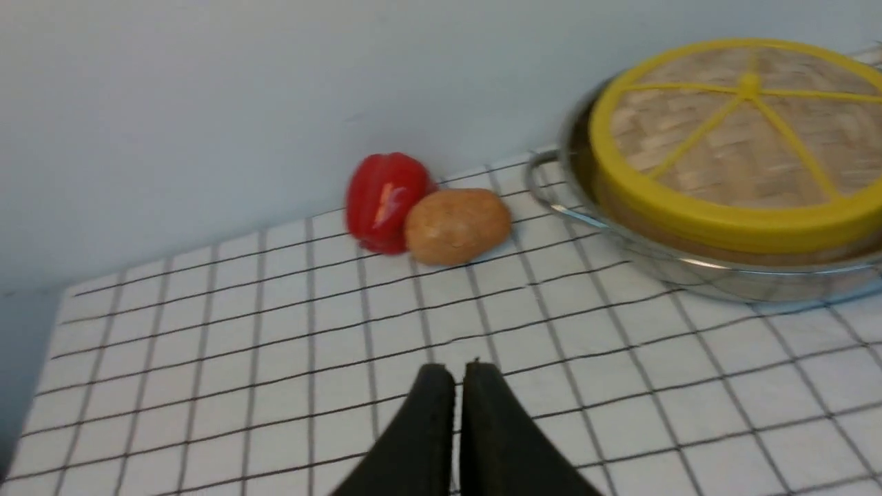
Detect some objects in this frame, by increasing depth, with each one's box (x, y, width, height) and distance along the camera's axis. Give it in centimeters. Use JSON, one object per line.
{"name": "yellow round lid", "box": [588, 39, 294, 215], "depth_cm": 40.9}
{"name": "brown potato", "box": [404, 189, 107, 76], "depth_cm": 48.6}
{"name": "red bell pepper", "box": [346, 152, 92, 103], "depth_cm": 51.3}

